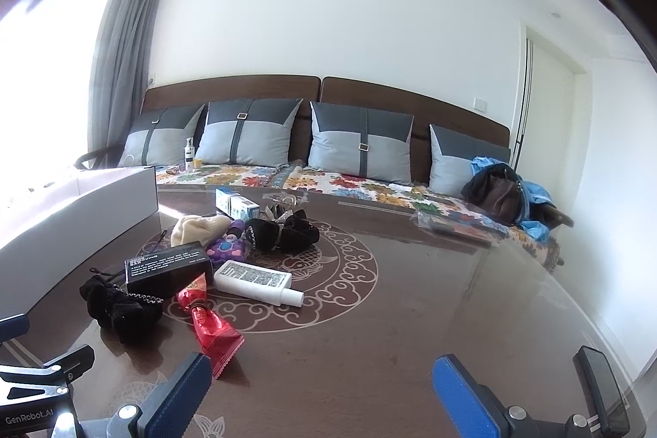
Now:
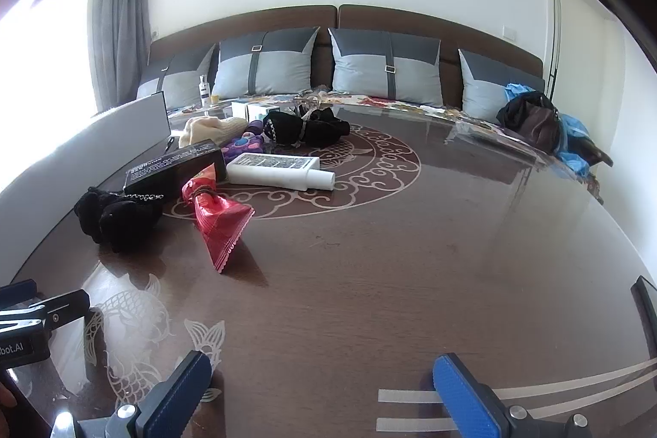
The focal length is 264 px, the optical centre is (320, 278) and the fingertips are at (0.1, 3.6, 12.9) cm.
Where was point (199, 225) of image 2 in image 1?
[199, 339]
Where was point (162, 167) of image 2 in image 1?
[160, 269]
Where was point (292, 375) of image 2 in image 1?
out of view
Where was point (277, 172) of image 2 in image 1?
[257, 288]
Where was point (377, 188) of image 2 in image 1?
[337, 303]
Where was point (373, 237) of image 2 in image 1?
[330, 353]
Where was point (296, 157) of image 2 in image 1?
[273, 271]
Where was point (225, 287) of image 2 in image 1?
[221, 390]
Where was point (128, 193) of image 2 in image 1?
[132, 290]
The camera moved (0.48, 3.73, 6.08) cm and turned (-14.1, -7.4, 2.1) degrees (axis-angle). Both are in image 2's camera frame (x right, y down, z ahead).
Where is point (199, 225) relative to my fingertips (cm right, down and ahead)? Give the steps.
In image 1: (199, 339)
Lens distortion: too large to triangulate
Estimated depth ~ 15.5 cm
Right of the camera ~ -7.8 cm
Down from the camera ~ -3.5 cm
From the fingertips = (right, down, depth) - fingertips = (-7.8, -3.5, 15.5) - (0.1, 3.6, 12.9) = (-7.9, -7.1, 2.6) cm
Is that point where the fingertips would close? no
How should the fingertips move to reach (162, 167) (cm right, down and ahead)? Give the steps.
In image 1: (160, 269)
Lens distortion: too large to triangulate
Estimated depth ~ 19.9 cm
Right of the camera ~ -14.8 cm
Down from the camera ~ -10.5 cm
From the fingertips = (right, down, depth) - fingertips = (-14.8, -10.5, 19.9) - (0.1, 3.6, 12.9) = (-14.9, -14.1, 7.0) cm
Is that point where the fingertips would close? no
